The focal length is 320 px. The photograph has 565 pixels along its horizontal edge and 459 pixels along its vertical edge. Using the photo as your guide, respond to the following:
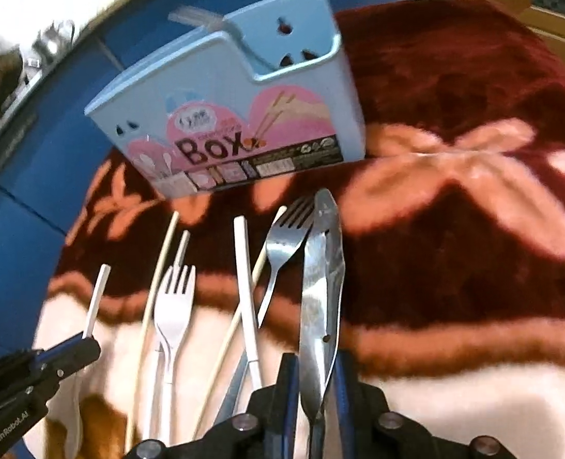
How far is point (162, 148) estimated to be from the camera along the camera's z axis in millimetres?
222

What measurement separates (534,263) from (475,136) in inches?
4.47

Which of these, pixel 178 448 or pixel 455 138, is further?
pixel 455 138

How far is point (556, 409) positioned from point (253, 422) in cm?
12.6

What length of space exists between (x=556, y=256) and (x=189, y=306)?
0.690ft

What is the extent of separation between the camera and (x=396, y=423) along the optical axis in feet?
0.223

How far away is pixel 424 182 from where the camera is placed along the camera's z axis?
169 millimetres

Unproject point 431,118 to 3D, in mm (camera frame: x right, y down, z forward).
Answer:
(110, -89, 213)

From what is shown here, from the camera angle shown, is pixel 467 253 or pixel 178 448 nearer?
pixel 178 448

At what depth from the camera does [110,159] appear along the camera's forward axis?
1.330 feet

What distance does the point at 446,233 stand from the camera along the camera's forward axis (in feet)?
0.482

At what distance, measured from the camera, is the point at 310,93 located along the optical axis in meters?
0.172

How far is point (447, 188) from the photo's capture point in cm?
16.0

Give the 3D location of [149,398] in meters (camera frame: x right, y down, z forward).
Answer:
(-0.089, 0.103, 0.170)

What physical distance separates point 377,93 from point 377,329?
190 mm

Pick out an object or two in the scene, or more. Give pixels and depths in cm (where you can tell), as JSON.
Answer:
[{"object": "metal fork", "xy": [285, 241], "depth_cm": 17.6}, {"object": "white handle", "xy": [246, 293], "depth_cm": 16.6}, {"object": "white plastic fork", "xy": [173, 314], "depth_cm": 18.6}, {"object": "spoon handle", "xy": [98, 293]}, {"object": "light blue utensil box", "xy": [230, 93], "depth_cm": 17.6}]

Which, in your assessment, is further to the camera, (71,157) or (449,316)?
(71,157)

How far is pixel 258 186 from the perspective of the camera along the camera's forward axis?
0.225m
